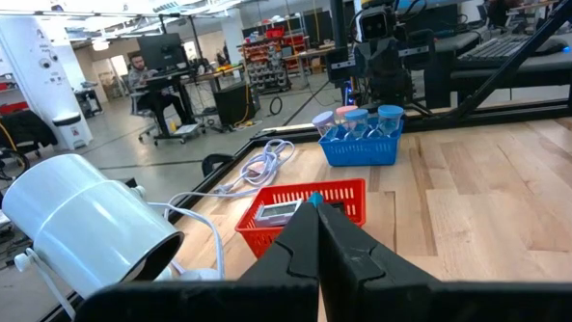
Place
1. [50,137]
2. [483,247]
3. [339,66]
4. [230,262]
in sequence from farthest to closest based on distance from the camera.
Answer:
[50,137] > [339,66] > [230,262] > [483,247]

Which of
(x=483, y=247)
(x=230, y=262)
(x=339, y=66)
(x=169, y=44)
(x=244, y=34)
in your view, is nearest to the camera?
(x=483, y=247)

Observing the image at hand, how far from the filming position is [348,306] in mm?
69

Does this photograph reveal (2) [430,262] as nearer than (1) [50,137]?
Yes

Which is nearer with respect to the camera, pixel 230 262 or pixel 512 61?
pixel 230 262

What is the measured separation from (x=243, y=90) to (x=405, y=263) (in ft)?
14.975

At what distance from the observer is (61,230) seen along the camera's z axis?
29.1cm

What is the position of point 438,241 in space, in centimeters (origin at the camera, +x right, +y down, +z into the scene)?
(17.9, 9.4, 36.2)

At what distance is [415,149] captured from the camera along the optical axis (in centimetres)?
62.6

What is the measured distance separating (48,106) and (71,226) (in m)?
5.274

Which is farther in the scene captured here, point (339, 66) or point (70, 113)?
point (70, 113)

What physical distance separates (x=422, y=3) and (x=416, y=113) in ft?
1.961

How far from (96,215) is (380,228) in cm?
32.8

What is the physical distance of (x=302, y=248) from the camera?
72mm

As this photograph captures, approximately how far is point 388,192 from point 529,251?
0.662ft

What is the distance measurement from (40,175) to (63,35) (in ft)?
18.539

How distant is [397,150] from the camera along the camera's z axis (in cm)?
63.8

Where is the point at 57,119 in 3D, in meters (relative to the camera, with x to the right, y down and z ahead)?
(-3.286, -0.604, 4.488)

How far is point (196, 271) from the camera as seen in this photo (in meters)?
0.389

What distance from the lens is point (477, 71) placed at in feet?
2.940

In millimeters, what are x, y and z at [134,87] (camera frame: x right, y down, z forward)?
(-1834, -894, 3787)

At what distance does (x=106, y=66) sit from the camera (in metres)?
5.130

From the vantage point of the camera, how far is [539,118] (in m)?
0.635
